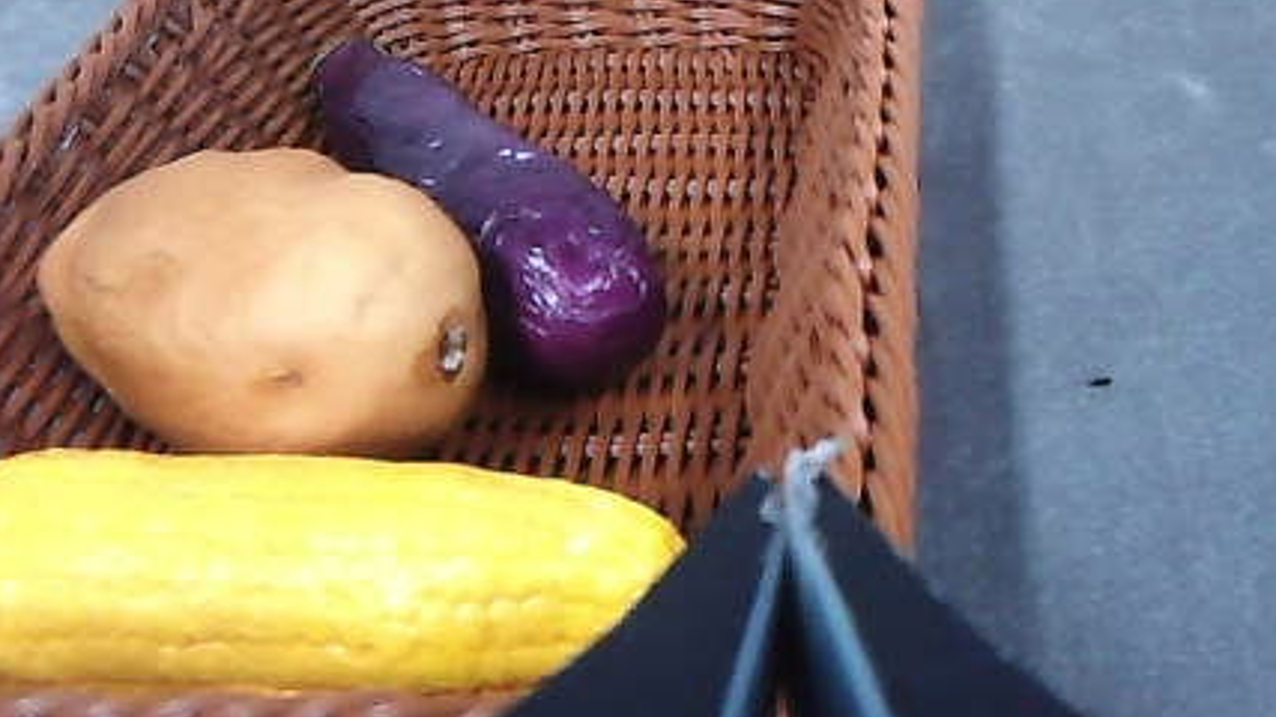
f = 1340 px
From the lens, the yellow corn cob is about 0.205m away.
The estimated width of the potato is 0.081m.
In the real scene, the yellow corn cob at x=73, y=566 and the basket at x=682, y=7 are separated by 0.230m, point to point.
The distance between the camera and the purple eggplant comes out to 0.257m.
Of the basket and the potato, the camera is farther from the basket.
